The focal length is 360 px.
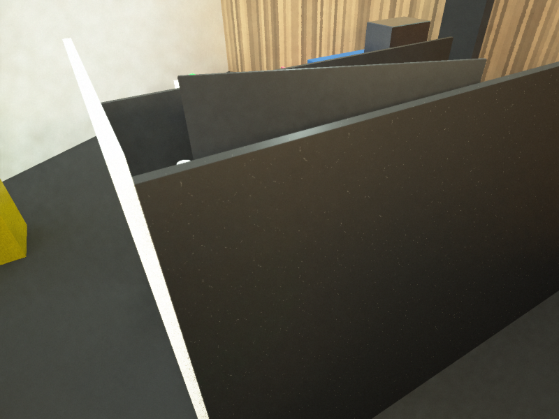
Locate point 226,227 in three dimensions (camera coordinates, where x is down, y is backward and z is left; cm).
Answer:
(2.6, -51.9, 7.7)

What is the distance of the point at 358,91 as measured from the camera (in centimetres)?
73.1

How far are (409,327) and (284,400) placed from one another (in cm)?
42.8

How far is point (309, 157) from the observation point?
530 mm

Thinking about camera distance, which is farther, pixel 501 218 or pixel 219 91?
pixel 501 218

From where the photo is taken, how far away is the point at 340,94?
732 mm

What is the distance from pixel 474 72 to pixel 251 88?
17.83 inches

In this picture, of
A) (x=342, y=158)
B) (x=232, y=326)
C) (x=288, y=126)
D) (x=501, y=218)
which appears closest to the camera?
(x=342, y=158)

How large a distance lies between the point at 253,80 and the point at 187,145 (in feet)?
3.232

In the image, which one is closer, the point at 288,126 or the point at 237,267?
the point at 237,267

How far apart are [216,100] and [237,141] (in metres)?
0.097

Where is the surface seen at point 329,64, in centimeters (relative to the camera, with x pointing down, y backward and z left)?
(-71.2, -176.8, -24.5)

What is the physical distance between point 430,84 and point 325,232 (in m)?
0.384

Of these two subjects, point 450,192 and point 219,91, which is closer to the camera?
point 219,91

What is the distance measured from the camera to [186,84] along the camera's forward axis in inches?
27.35

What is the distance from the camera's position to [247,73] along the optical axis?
2.273ft

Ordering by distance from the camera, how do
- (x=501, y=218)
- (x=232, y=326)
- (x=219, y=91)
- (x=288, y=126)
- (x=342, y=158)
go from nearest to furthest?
(x=342, y=158), (x=232, y=326), (x=219, y=91), (x=288, y=126), (x=501, y=218)

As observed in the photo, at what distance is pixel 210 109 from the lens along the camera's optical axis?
0.729 meters

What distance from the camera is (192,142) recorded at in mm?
767

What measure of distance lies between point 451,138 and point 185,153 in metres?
1.218

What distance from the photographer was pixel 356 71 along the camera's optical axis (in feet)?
2.322

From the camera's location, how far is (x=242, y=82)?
702 millimetres

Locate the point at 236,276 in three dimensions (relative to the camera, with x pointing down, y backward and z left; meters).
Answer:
(0.109, -0.583, 0.070)
